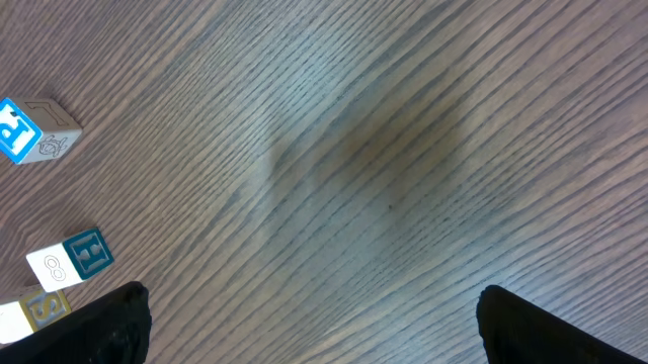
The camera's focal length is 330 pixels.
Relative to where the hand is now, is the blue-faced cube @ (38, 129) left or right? My answer: left.
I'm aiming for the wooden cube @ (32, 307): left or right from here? I'd say left.
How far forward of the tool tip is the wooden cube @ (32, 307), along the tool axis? Looks like 10.5cm.
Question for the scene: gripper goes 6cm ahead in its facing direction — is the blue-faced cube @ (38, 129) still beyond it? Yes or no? Yes
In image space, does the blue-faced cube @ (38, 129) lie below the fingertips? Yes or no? No.
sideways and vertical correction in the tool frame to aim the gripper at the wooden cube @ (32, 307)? You'd move 21.2cm left and 11.3cm down.
